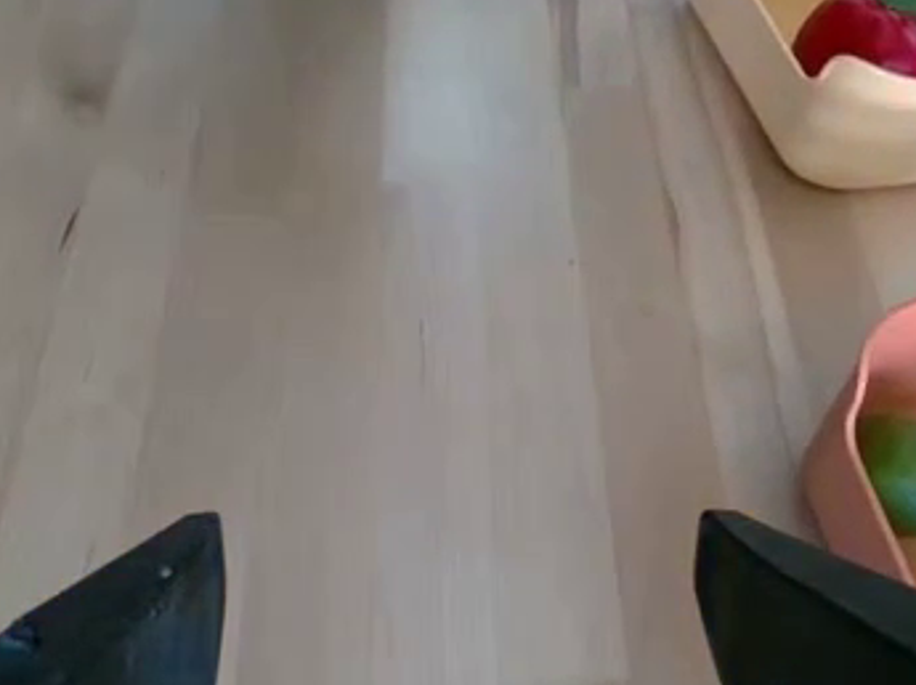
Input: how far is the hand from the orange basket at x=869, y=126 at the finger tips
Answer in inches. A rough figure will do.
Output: 15 in
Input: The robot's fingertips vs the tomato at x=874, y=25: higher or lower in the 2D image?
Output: lower
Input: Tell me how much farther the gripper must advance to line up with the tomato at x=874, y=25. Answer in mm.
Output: 350 mm
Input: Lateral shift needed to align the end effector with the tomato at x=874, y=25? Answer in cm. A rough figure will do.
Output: 23 cm right
